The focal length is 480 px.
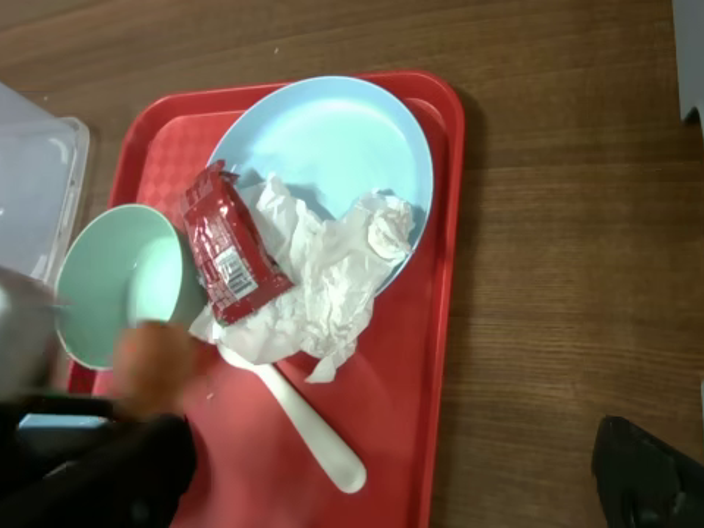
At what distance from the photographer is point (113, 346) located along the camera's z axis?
378 mm

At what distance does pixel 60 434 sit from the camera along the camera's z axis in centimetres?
20.6

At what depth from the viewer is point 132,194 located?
16.84 inches

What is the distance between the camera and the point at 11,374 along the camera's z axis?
0.19 m

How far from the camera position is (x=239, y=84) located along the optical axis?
41.8 cm

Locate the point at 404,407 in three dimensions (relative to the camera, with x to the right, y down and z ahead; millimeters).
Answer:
(33, 89, 295)

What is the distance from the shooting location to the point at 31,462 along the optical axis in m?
0.19

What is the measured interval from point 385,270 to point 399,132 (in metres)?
0.10

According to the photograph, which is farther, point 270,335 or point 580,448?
point 270,335

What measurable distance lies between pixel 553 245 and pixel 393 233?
0.10m

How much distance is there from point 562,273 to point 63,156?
17.57 inches

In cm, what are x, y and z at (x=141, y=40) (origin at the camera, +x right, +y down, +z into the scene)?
(-20.6, -22.1, 48.4)

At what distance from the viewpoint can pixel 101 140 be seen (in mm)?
470

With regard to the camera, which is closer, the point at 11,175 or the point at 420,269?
the point at 420,269

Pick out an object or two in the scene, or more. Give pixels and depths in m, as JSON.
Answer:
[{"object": "pale blue plate", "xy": [323, 134], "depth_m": 0.361}, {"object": "red wrapper", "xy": [231, 250], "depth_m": 0.320}]

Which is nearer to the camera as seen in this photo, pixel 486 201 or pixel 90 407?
pixel 90 407

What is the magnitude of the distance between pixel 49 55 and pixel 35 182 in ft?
0.62

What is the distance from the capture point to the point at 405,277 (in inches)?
12.35
